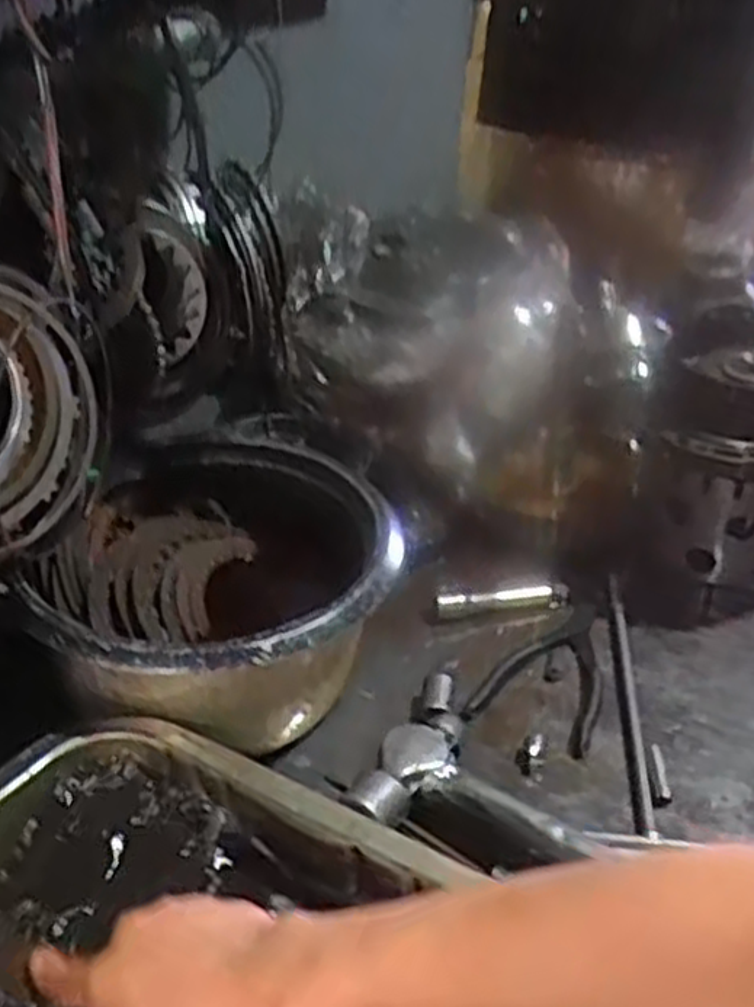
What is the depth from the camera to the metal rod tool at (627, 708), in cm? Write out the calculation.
Edges: (611, 576), (646, 838)
True span parallel to the image plane ≈ 20.4 cm
Apparent span = √((646 - 611)² + (838 - 576)²) = 264 px
Focal length ≈ 1040 px
Distance from the camera = focal length × true span / apparent span = 1040 × 20.4 / 264 = 80.4 cm
